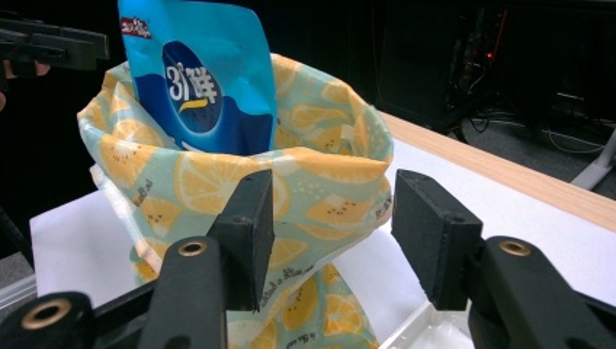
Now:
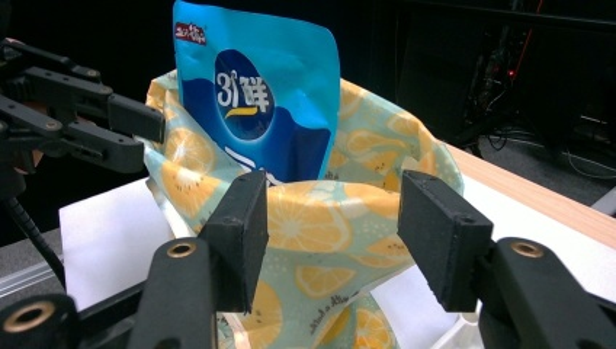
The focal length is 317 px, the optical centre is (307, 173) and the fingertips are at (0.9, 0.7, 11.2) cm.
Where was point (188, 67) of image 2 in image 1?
[138, 63]
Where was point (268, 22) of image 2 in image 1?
[201, 9]
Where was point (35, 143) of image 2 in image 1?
out of view
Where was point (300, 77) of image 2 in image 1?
[239, 64]
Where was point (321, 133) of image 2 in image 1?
[265, 118]
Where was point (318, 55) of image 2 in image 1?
[250, 39]
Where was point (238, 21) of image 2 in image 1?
[177, 10]
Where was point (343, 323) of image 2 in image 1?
[312, 307]
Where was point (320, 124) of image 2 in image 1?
[263, 109]
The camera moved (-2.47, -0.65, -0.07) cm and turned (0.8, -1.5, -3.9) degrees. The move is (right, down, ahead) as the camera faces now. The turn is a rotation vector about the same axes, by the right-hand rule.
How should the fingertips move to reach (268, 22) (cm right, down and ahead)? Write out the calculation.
Same point in image 1: (201, 9)
Lens distortion: small
Corrected for the turn = (201, 9) rotated by (-0.8, 1.5, 3.9) degrees = (222, 9)
Parallax in x = 222 - 268 = -46 px
Pixels from centre = 222 - 307 = -85 px
Depth = (focal length × move right - pixels from centre × move ahead) / parallax = (317 × (-2.47) - (-85) × (-0.07)) / (-46) = (-782.99 - 5.95) / (-46) = -788.94 / (-46) = 17.2 cm
Right of the camera = (x - centre x) × depth / focal length = (268 - 307) × 17.2 / 317 = -2.1 cm
Down from the camera = (y - centre y) × depth / focal length = (22 - 173) × 17.2 / 317 = -8.2 cm
From the fingertips = (right, down, depth) - fingertips = (-2.1, -8.2, 17.2) - (0.9, 0.7, 11.2) = (-3.0, -8.9, 6.0) cm
Between the fingers? no
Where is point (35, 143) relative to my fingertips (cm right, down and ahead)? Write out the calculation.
Same point in image 1: out of view, so can't triangulate
Depth by eye ≈ 17.9 cm
Right of the camera ≈ -15.5 cm
Down from the camera ≈ -1.8 cm
From the fingertips = (right, down, depth) - fingertips = (-15.5, -1.8, 17.9) - (0.9, 0.7, 11.2) = (-16.4, -2.5, 6.7) cm
Between the fingers? no
